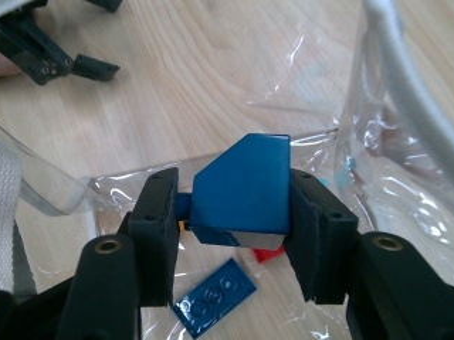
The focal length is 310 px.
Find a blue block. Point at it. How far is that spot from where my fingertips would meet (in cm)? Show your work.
Where the fingertips would meet: at (226, 188), depth ≈ 11.2 cm
Blue block: at (224, 289), depth ≈ 24.7 cm
Forward = object depth - fingertip depth = 24.7 - 11.2 = 13.5 cm
Right of the fingertips ≈ 0.9 cm
Down from the fingertips ≈ 9.0 cm
Total distance = √(forward² + right² + down²) = √(13.5² + 0.9² + 9.0²) = 16.2 cm
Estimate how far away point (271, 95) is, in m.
0.29
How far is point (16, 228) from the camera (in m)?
0.28
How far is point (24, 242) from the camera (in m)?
0.28
